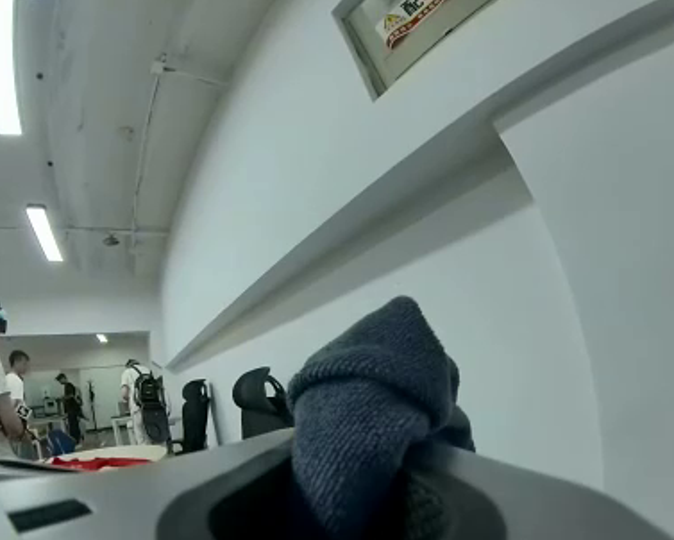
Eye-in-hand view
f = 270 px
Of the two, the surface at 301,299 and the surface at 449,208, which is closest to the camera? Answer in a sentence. Between the surface at 301,299 and the surface at 449,208, the one closer to the camera is the surface at 449,208.
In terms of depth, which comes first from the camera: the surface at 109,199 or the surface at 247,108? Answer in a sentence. Of the surface at 109,199 and the surface at 247,108, the shallower in depth is the surface at 247,108.
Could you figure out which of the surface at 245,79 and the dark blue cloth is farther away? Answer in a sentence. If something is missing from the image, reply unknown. Of the two, the surface at 245,79 and the dark blue cloth, the farther is the surface at 245,79.
